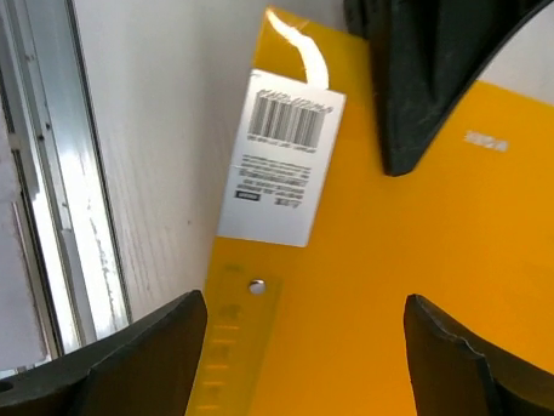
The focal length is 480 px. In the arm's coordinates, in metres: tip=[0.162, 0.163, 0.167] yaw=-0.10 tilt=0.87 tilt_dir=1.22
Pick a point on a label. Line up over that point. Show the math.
Label: pixel (281, 154)
Going straight down, the gripper lands at: (266, 280)
Gap right in the picture ≈ 0.003 m
Gap up in the picture ≈ 0.056 m
Picture right, in the arm's axes = (cos(yaw), sin(yaw)) = (cos(-0.10), sin(-0.10)) = (0.995, -0.100)
Picture up, in the arm's axes = (-sin(yaw), cos(yaw)) = (0.100, 0.995)
Move = gap right · picture right + gap up · picture up = 0.003 · (0.995, -0.100) + 0.056 · (0.100, 0.995) = (0.009, 0.055) m
New position = tip + move = (0.162, 0.163) + (0.009, 0.055) = (0.171, 0.218) m
Distance to move = √(0.009² + 0.055²) = 0.056 m
Lined up before the move (within 0.02 m)? 0.056 ≥ 0.02, so no
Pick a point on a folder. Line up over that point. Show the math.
Folder: pixel (518, 221)
Going straight down, the gripper lands at: (266, 280)
Gap right in the picture ≈ 0.129 m
Gap up in the picture ≈ 0.029 m
Picture right, in the arm's axes = (cos(yaw), sin(yaw)) = (cos(-0.10), sin(-0.10)) = (0.995, -0.100)
Picture up, in the arm's axes = (-sin(yaw), cos(yaw)) = (0.100, 0.995)
Move = gap right · picture right + gap up · picture up = 0.129 · (0.995, -0.100) + 0.029 · (0.100, 0.995) = (0.131, 0.016) m
New position = tip + move = (0.162, 0.163) + (0.131, 0.016) = (0.293, 0.179) m
Distance to move = √(0.131² + 0.016²) = 0.132 m
Lined up before the move (within 0.02 m)? 0.132 ≥ 0.02, so no
